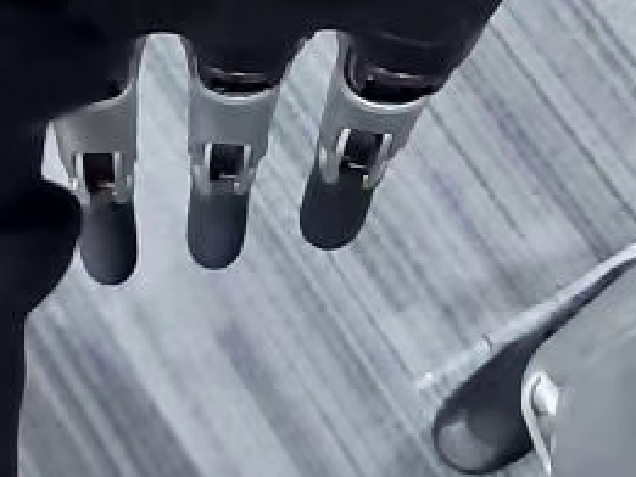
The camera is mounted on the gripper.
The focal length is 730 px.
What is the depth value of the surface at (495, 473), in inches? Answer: 21.6 in
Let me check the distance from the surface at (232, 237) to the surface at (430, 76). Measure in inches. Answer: 3.0 in
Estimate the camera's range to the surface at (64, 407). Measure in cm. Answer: 62.2 cm
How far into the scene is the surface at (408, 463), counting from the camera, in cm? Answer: 56.1 cm
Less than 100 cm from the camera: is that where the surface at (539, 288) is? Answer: Yes
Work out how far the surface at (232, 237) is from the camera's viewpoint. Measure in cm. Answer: 19.0 cm
